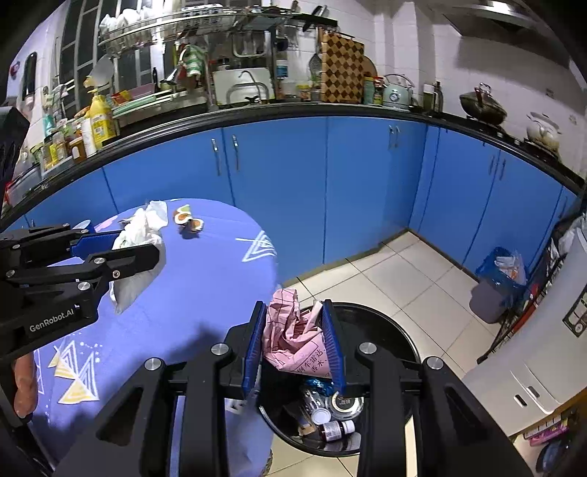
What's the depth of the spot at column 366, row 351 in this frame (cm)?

I'd say 7.3 centimeters.

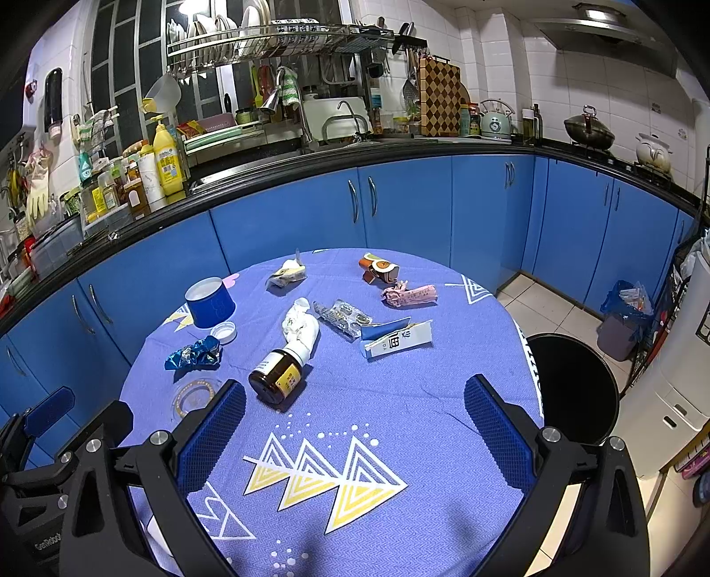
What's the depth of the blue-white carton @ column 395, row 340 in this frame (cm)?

I'd say 30.6 centimeters.

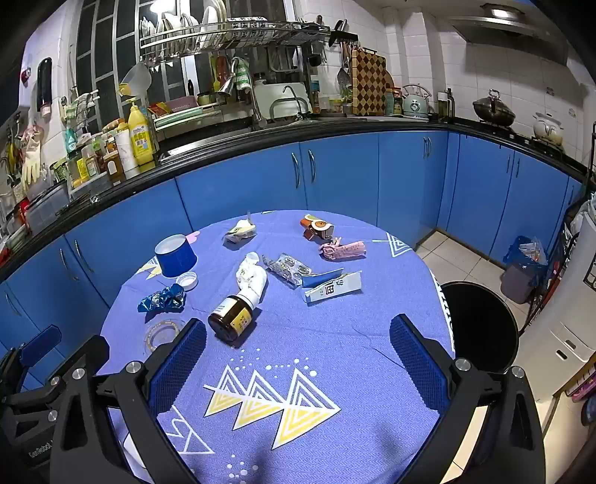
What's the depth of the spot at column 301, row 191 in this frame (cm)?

I'd say 71.7 centimeters.

